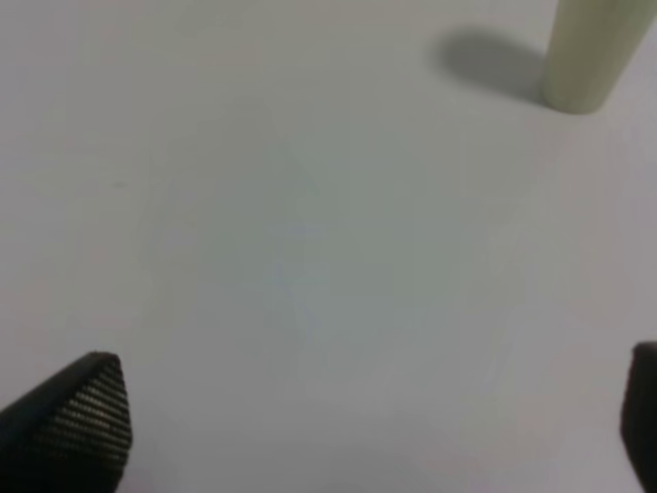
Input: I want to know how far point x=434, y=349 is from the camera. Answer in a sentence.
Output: The depth is 30.6 centimeters.
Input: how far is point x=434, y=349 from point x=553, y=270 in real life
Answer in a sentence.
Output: I get 8.6 centimeters.
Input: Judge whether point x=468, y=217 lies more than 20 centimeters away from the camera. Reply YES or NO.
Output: YES
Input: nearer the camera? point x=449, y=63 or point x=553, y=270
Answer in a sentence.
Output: Point x=553, y=270 is the nearer one.
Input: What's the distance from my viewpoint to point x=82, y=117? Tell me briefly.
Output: 40.9 centimeters, roughly.
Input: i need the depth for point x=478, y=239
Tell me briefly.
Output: 35.1 centimeters from the camera.
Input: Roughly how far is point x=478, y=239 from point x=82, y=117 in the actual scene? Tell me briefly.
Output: Around 26.5 centimeters, point to point.
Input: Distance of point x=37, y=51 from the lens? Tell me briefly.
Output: Somewhere near 45.3 centimeters.
